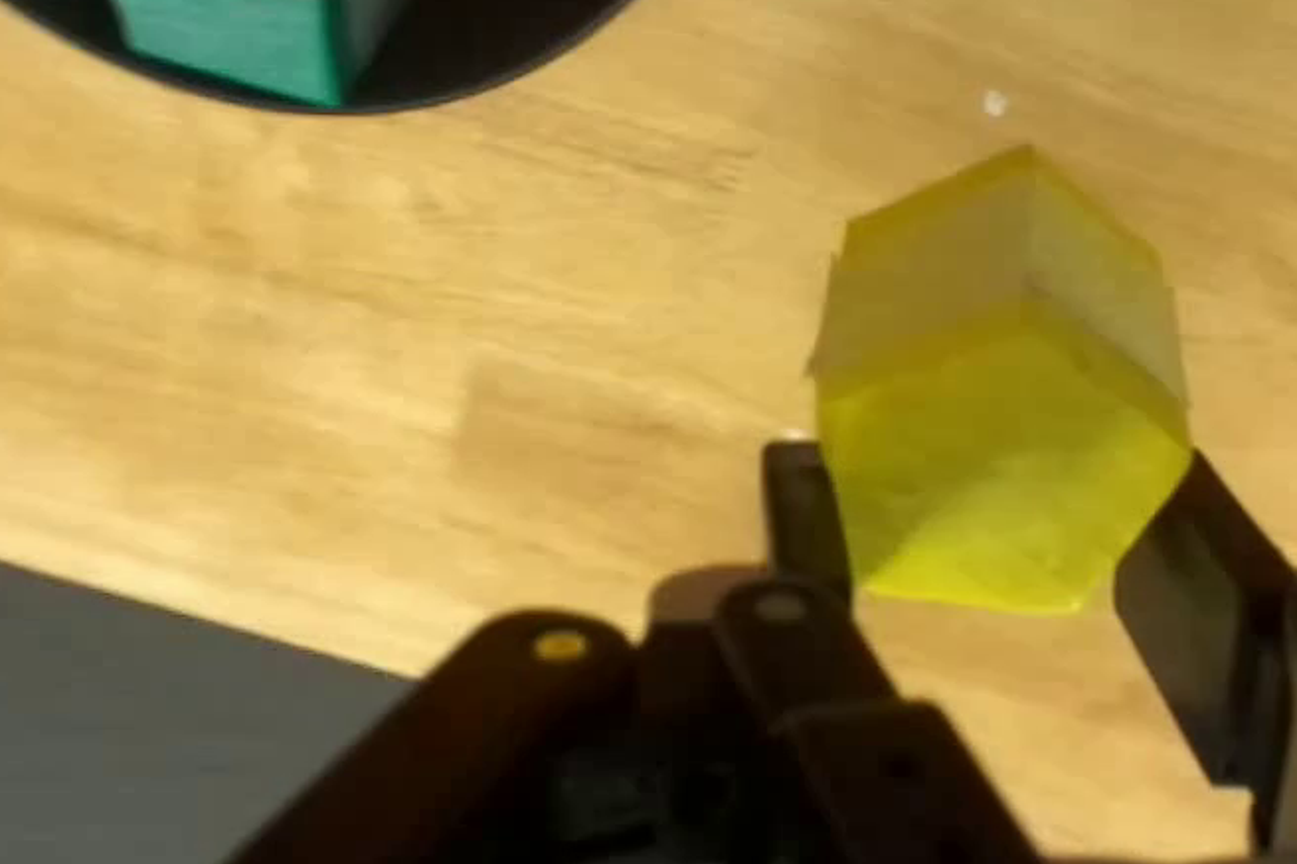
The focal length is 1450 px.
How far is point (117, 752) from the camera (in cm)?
51.9
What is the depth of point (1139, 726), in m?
0.44
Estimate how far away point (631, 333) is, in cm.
36.9
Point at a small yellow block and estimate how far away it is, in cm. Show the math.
Pixel: (1003, 435)
Opposite edges: (818, 395), (1181, 371)
Span in pixels = sqrt((1181 - 818)^2 + (395 - 371)^2) = 364 px
Real span: about 4.1 cm
Depth = focal length * real span / span in pixels = 1450 * 4.1 / 364 = 16.3 cm
